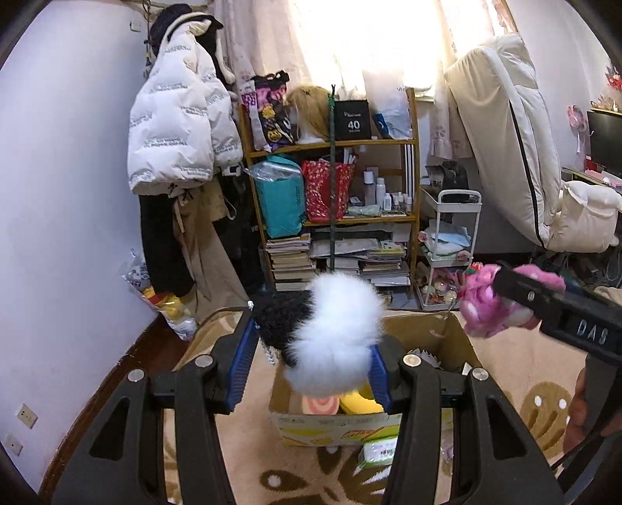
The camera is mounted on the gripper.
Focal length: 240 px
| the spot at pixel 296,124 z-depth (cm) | 91.5 |
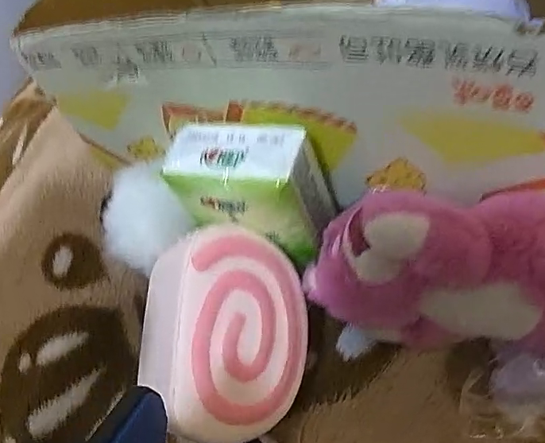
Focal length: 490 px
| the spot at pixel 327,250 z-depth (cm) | 17.5 |
